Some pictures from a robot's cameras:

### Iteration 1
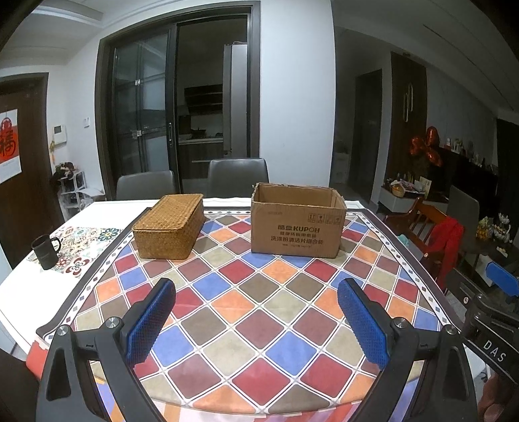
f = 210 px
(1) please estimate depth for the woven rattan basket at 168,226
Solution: 49.1 cm
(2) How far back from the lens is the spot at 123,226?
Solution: 67.8 cm
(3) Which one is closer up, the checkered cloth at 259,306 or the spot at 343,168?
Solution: the checkered cloth at 259,306

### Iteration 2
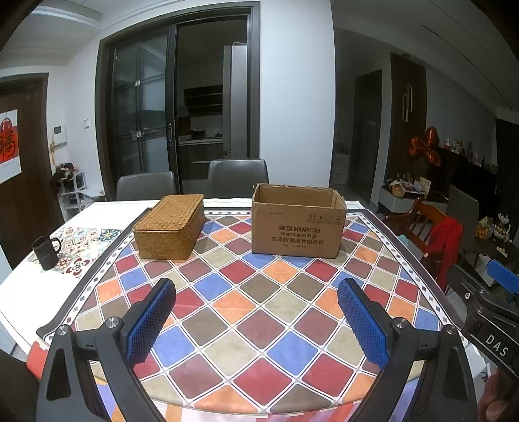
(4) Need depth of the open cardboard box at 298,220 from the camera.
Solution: 48.7 cm
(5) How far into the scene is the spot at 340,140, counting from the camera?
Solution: 356.0 cm

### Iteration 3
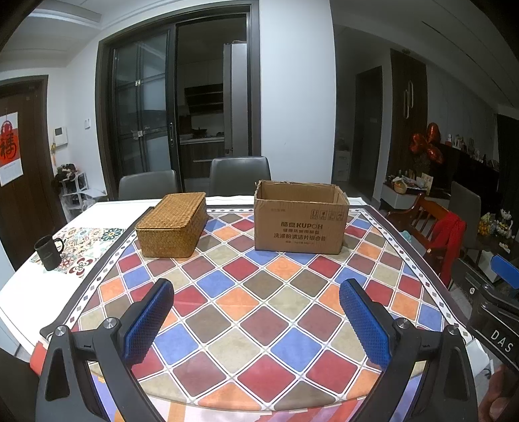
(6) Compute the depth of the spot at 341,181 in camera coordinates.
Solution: 363.3 cm
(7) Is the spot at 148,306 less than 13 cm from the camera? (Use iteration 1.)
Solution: yep
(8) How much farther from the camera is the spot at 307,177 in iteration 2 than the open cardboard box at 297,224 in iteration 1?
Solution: 117.9 cm
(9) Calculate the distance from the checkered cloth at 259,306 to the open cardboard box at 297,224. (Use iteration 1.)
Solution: 21.3 cm
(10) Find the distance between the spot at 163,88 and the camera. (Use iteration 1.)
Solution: 143.0 cm
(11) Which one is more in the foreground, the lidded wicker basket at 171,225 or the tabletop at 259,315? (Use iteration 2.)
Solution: the tabletop
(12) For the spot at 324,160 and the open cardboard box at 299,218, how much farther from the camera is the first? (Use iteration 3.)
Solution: 111.9 cm
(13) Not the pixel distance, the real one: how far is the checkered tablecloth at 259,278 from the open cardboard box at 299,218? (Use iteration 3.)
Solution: 17.1 cm
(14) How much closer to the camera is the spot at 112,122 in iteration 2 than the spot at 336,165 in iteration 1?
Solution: 206.8 cm
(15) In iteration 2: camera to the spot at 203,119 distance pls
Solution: 352.5 cm
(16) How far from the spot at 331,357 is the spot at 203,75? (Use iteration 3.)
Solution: 399.3 cm
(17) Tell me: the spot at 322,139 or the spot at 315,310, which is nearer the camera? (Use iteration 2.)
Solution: the spot at 315,310
